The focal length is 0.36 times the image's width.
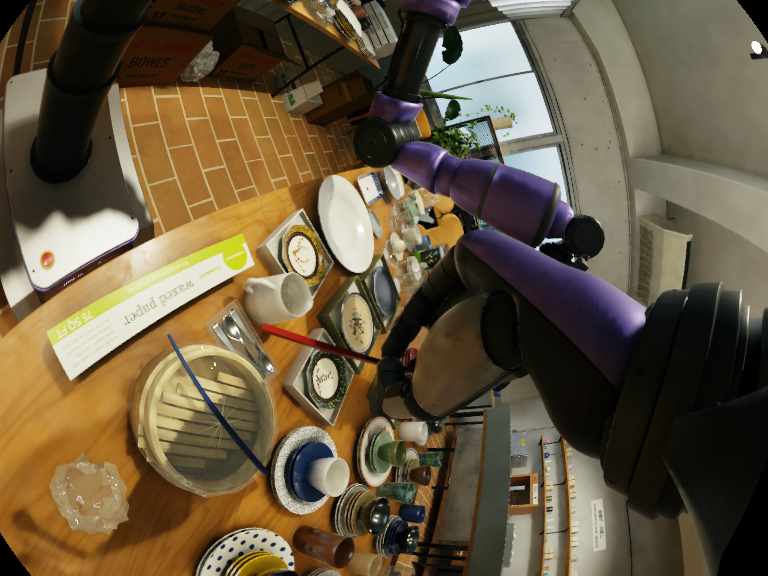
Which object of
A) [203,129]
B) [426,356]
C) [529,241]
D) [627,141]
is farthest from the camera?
[627,141]

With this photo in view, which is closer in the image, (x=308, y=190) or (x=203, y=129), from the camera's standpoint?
(x=308, y=190)

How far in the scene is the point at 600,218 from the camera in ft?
8.690

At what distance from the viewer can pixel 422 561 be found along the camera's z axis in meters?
2.272

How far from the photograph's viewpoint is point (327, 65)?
7.705ft

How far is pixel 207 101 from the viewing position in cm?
101.2

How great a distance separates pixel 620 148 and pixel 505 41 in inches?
73.95

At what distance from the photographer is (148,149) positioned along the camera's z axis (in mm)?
740

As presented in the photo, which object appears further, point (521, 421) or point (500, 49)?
point (521, 421)

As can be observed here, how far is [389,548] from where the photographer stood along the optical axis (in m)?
0.538

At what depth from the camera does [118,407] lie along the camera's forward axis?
0.628ft

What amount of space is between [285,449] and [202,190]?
1.167 m

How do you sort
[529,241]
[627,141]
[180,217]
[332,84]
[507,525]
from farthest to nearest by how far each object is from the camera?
[627,141] > [332,84] > [507,525] > [180,217] > [529,241]

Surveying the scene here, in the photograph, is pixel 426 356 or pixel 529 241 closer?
pixel 426 356

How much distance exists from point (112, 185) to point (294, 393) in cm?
75.3

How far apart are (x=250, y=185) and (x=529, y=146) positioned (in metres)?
2.923

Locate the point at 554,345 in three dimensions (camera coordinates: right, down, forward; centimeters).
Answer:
(6.2, 2.1, 8.5)

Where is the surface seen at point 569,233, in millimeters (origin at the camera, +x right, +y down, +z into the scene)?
(333, -98, 408)

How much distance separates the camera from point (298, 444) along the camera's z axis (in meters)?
0.432

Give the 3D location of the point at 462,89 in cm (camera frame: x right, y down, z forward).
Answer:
(91.1, -230.3, 251.5)

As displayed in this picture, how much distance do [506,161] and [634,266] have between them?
2.296m

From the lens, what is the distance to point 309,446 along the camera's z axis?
1.384 feet

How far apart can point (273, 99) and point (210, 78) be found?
0.566 meters
